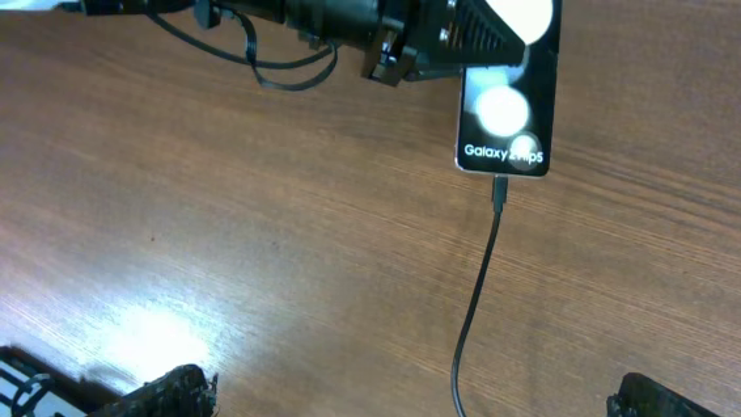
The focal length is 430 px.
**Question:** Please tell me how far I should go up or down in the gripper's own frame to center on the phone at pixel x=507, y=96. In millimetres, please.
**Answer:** Move 36mm up.

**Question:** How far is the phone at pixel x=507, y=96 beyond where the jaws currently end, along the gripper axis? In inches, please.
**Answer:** I'd say 9.3in.

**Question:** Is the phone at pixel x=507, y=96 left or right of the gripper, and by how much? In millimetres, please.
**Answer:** It's 62mm right.

